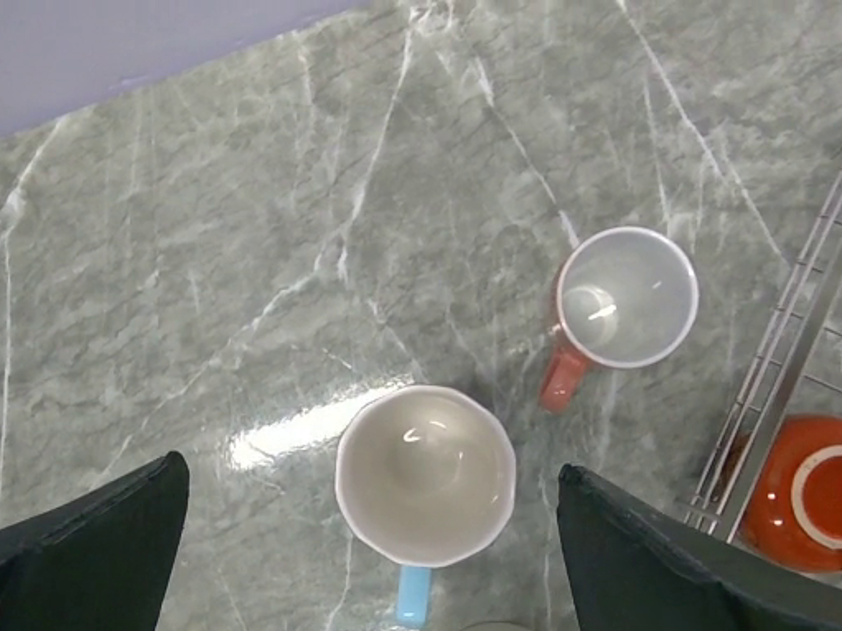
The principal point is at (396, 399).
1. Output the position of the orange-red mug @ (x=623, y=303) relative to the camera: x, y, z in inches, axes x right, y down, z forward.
(5.2, -2.2, 14.8)
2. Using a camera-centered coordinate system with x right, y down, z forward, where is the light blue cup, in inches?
(0.6, 1.1, 12.1)
